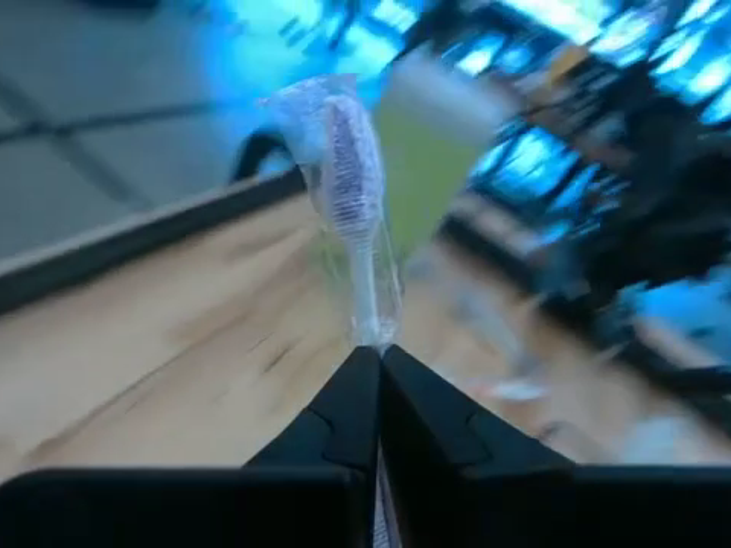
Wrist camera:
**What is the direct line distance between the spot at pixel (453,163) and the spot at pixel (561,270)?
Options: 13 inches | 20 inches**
13 inches

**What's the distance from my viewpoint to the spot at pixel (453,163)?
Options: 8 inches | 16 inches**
16 inches

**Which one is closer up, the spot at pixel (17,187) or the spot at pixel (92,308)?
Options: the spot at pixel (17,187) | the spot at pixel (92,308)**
the spot at pixel (92,308)

